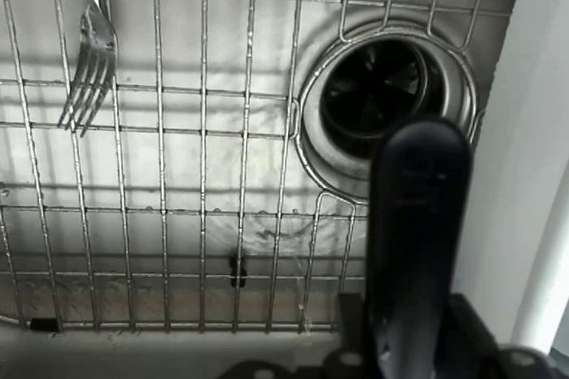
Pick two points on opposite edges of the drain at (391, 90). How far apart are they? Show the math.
Physical size ≈ 12.3 cm
Edge pixels: (297, 152), (458, 48)
Apparent size = √((458 − 297)² + (152 − 48)²) = 192 px
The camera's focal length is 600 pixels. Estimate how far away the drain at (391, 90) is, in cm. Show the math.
Depth = focal length × physical size ÷ apparent size = 600 × 12.3 ÷ 192 = 38.4 cm
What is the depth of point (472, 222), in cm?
39.6
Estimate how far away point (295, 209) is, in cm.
44.4
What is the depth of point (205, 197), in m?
0.43
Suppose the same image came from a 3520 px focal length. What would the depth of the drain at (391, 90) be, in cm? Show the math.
Depth = focal length × physical size ÷ apparent size = 3520 × 12.3 ÷ 192 = 225.5 cm
